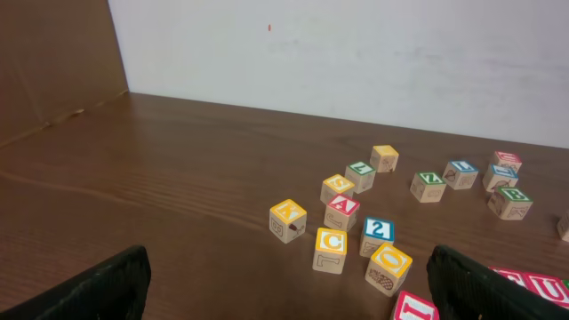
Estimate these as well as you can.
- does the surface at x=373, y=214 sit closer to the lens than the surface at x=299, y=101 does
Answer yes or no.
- yes
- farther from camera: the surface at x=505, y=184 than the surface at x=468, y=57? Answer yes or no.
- no
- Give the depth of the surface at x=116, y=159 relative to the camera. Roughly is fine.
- approx. 440 millimeters
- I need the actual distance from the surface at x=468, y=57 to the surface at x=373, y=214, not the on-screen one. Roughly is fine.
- approx. 363 millimeters
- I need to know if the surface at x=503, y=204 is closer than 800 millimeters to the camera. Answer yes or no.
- yes
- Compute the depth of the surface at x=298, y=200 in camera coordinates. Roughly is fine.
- approx. 378 millimeters
